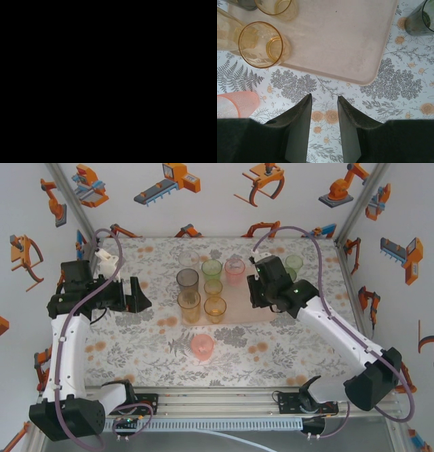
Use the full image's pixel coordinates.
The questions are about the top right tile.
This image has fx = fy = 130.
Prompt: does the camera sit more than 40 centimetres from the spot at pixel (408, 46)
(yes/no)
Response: No.

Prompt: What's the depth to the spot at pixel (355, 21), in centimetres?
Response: 31.1 centimetres.

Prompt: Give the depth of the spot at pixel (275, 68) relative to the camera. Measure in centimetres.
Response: 33.9 centimetres.

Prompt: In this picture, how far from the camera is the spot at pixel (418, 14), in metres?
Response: 0.248 metres.

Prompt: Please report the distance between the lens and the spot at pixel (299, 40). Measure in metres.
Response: 0.324 metres.

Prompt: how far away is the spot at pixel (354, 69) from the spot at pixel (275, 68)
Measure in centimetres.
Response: 19.8 centimetres.

